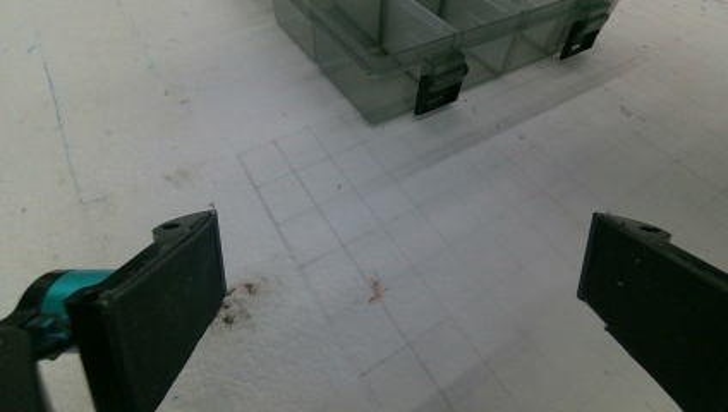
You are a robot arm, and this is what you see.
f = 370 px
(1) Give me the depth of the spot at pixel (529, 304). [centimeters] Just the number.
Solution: 14.6
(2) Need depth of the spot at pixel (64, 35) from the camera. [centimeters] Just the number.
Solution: 24.0
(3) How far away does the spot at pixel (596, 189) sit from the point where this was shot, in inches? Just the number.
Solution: 7.2
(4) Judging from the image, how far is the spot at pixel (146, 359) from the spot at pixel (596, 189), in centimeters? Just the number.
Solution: 19.5
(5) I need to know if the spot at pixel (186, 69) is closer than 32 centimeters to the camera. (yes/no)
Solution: Yes
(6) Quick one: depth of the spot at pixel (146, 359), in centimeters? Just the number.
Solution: 6.3
